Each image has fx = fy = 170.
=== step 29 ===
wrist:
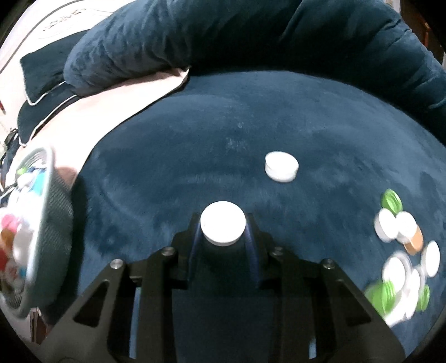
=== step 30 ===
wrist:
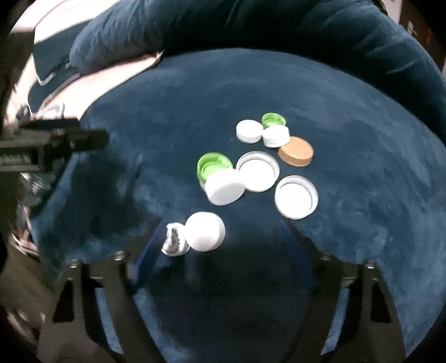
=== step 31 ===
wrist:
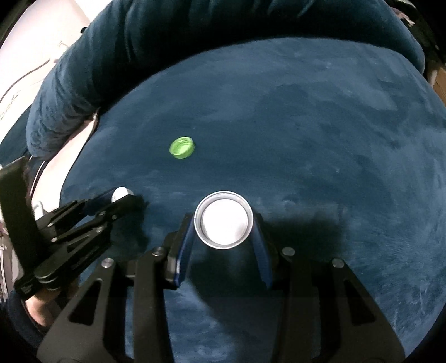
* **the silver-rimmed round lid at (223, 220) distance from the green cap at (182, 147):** 13 centimetres.
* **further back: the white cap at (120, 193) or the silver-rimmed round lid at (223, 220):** The white cap.
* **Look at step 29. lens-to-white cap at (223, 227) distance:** 11 centimetres.
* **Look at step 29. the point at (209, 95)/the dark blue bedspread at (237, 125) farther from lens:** The point at (209, 95).
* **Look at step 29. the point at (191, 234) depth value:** 10 centimetres.
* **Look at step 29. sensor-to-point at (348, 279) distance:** 5 centimetres.
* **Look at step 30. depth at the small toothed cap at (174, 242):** 13 centimetres.
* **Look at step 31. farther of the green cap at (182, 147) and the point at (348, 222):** The green cap at (182, 147).
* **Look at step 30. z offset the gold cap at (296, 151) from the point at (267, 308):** 6 centimetres.
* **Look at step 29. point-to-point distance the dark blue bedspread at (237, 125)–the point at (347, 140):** 16 centimetres.
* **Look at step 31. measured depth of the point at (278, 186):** 16 centimetres.
